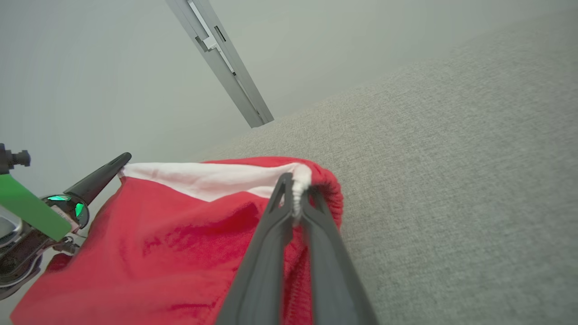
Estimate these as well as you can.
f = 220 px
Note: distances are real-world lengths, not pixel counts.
the spot at pixel column 495, row 39 / the spot at pixel column 403, row 125 distance: 6.7 inches.
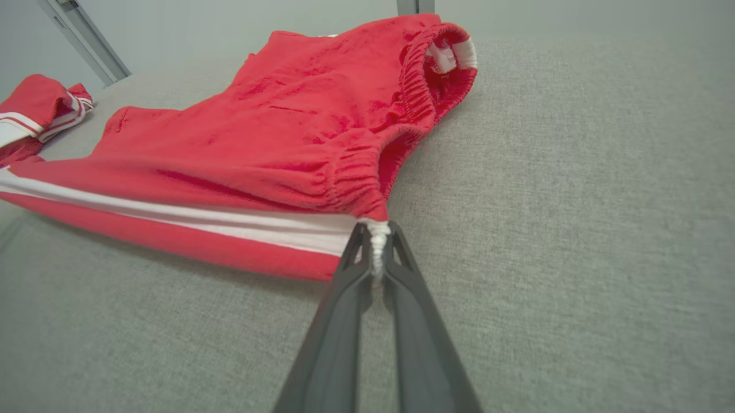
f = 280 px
the spot at pixel column 237, row 378 / the spot at pixel column 645, row 184 distance: 8.6 inches.
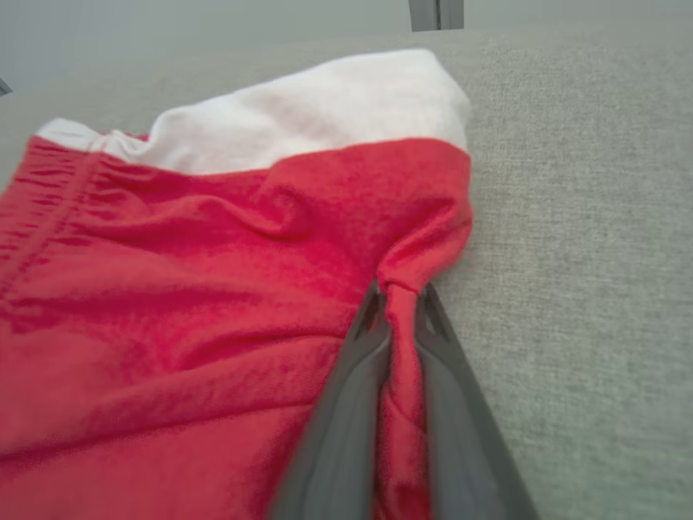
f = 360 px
the spot at pixel column 237, row 202 / the spot at pixel column 188, row 414 distance: 2.8 inches.
